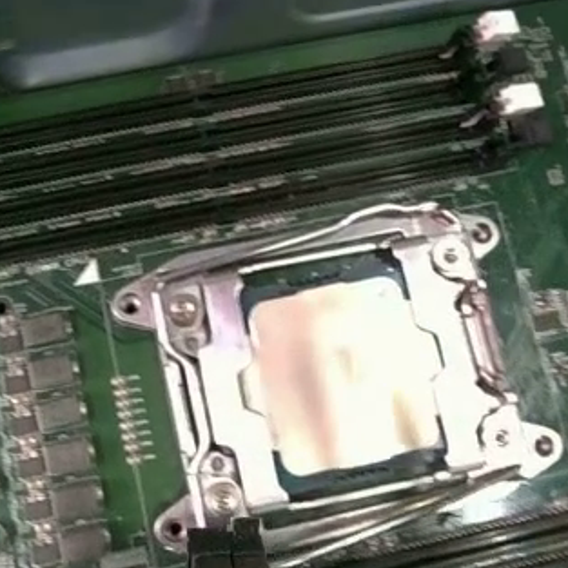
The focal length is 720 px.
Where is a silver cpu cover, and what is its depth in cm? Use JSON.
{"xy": [334, 374], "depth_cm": 17.3}
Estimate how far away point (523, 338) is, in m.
0.185
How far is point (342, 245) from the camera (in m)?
0.184
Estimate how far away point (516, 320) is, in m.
0.185
